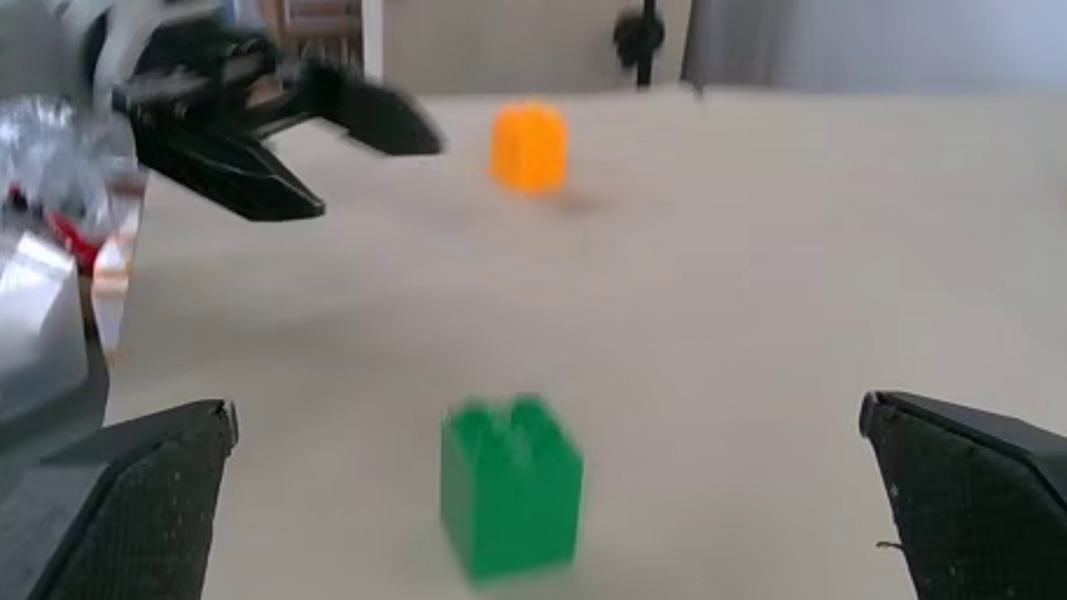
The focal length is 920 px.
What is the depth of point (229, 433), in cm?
10.4
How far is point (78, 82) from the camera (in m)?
0.377
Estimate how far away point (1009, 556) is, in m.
0.076
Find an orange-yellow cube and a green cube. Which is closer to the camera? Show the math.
Orange-yellow cube: pixel (528, 127), depth ≈ 52.5 cm
Green cube: pixel (512, 465), depth ≈ 24.8 cm
Comparison: 24.8 < 52.5
Answer: green cube
